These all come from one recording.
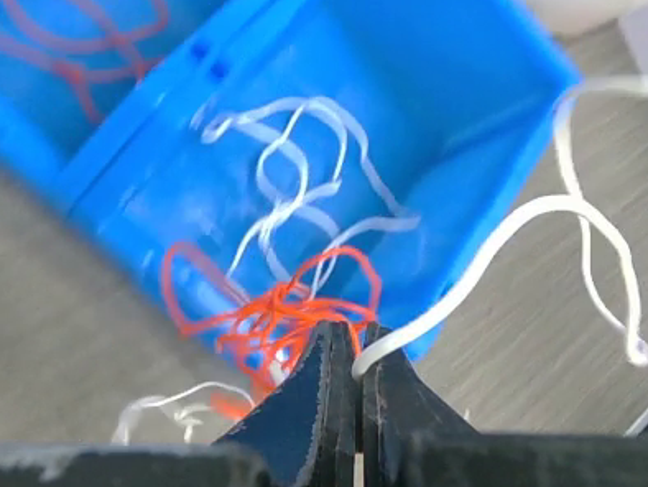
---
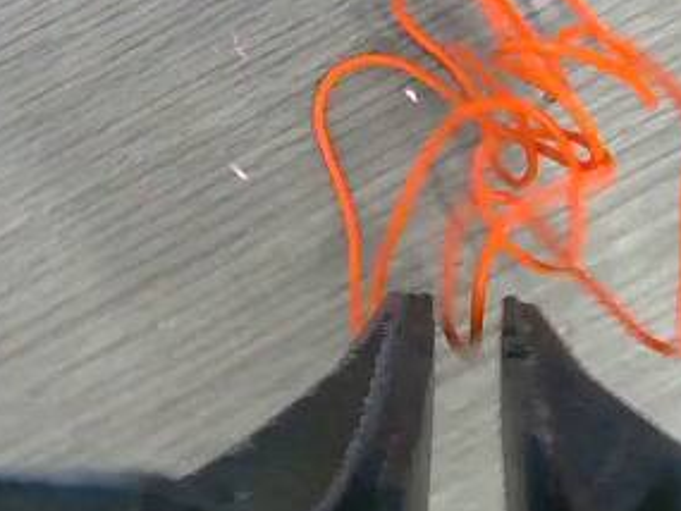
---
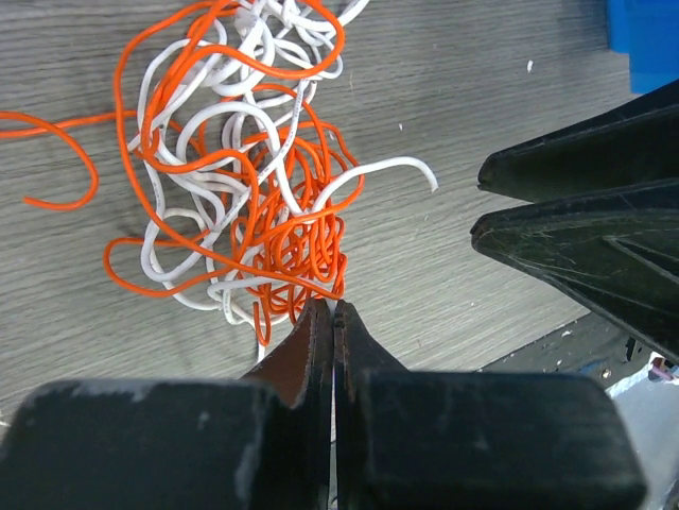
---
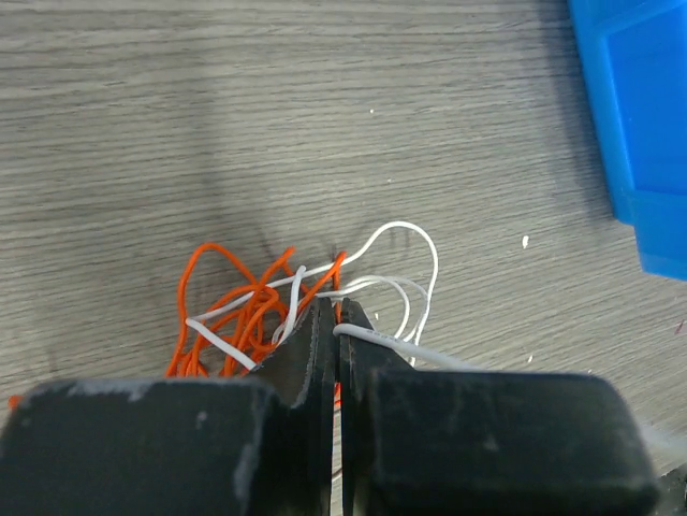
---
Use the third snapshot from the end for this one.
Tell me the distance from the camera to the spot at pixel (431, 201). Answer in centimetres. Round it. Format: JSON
{"estimate_cm": 18}

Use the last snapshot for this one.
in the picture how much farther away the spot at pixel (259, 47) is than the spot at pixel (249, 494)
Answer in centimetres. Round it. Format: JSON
{"estimate_cm": 10}

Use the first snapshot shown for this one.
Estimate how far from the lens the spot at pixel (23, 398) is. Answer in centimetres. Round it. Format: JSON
{"estimate_cm": 31}

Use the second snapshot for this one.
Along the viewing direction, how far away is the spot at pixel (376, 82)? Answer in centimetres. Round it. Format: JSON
{"estimate_cm": 17}

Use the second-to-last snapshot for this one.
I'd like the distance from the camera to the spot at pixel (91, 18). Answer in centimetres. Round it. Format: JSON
{"estimate_cm": 12}

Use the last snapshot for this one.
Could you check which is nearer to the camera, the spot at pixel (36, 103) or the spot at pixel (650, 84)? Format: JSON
{"estimate": "spot at pixel (36, 103)"}

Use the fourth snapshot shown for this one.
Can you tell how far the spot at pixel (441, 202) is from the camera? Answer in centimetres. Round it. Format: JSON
{"estimate_cm": 17}

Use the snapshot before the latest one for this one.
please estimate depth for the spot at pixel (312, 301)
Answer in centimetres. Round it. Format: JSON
{"estimate_cm": 14}

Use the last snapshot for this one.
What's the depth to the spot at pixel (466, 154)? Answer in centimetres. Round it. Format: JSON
{"estimate_cm": 17}

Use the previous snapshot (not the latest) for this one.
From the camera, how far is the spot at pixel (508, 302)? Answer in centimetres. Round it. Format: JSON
{"estimate_cm": 27}

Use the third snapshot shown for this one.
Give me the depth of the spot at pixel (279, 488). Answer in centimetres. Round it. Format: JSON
{"estimate_cm": 4}

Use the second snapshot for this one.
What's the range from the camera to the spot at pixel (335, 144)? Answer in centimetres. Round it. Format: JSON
{"estimate_cm": 17}

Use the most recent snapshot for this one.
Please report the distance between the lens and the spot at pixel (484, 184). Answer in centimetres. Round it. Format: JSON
{"estimate_cm": 18}

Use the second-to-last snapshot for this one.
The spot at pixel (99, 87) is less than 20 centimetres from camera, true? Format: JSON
{"estimate": true}

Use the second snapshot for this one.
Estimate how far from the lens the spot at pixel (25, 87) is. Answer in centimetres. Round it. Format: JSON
{"estimate_cm": 17}

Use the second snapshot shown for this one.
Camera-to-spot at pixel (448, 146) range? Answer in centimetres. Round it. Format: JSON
{"estimate_cm": 17}

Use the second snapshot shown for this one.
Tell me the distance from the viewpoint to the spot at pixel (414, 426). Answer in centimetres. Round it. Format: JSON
{"estimate_cm": 10}

